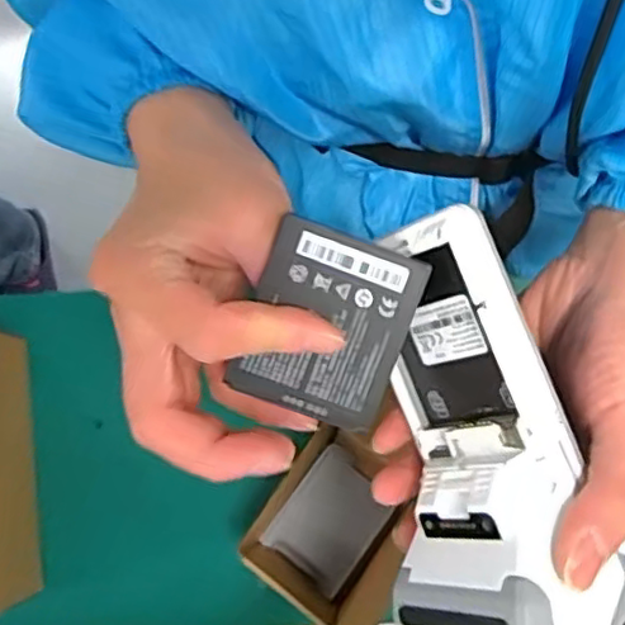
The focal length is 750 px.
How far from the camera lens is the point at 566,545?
26.9cm

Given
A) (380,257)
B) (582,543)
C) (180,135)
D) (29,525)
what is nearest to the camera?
(582,543)

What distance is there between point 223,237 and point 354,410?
0.284 feet

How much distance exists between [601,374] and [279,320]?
13.0 centimetres

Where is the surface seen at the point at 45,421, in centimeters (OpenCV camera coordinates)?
(-23.4, 9.3, 71.7)

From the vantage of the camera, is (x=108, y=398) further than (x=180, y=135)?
Yes

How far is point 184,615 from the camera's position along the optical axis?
2.267 feet

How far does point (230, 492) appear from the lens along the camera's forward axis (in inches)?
27.89

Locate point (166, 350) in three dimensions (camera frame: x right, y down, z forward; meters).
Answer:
(-0.057, 0.014, 0.310)

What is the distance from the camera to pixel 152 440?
1.010ft

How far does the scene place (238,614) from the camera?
27.02 inches

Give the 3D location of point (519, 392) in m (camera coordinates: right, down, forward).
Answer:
(0.079, 0.030, 0.288)

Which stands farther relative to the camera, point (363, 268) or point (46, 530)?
point (46, 530)

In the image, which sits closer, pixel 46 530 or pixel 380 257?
pixel 380 257

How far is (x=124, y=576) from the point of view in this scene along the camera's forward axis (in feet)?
2.29

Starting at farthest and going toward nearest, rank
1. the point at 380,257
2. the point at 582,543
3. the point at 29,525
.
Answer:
the point at 29,525 > the point at 380,257 > the point at 582,543

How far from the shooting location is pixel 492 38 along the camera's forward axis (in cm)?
32.1

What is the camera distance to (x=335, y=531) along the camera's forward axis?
661 millimetres

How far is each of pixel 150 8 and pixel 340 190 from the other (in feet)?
0.63

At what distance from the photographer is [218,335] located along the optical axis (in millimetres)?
283

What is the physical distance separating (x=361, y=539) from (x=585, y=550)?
0.41m

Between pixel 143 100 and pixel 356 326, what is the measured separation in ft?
0.47

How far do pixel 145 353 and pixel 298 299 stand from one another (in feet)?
0.21
